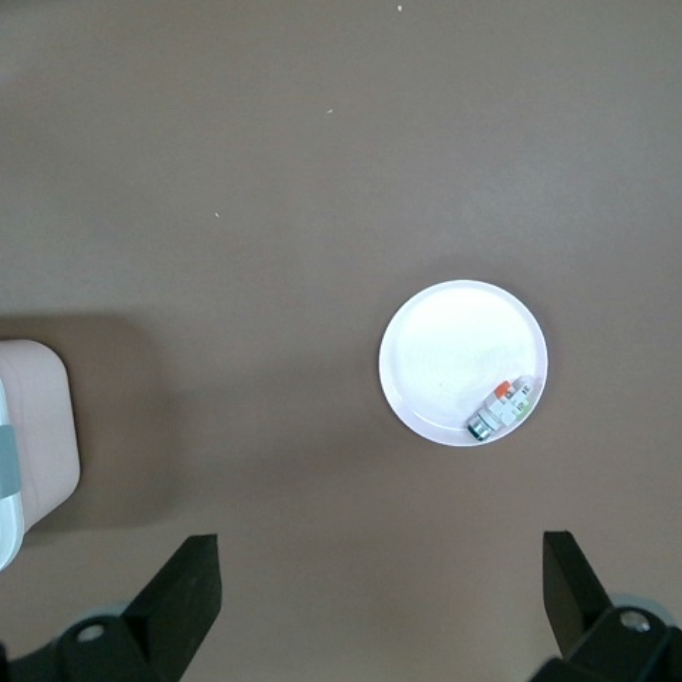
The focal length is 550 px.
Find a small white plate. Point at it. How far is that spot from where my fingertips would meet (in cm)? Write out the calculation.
Where the fingertips would meet: pixel (381, 543), depth ~ 16.4 cm
Small white plate: pixel (463, 337), depth ~ 61.2 cm
Forward = object depth - fingertip depth = 61.2 - 16.4 = 44.8 cm
Right of the fingertips ~ 6.2 cm
Down from the fingertips ~ -6.6 cm
Straight-line distance = sqrt(forward**2 + right**2 + down**2) = sqrt(44.8**2 + 6.2**2 + (-6.6)**2) = 45.7 cm
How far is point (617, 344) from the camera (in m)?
0.610
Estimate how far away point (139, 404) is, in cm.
63.3
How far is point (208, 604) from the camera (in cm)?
14.1
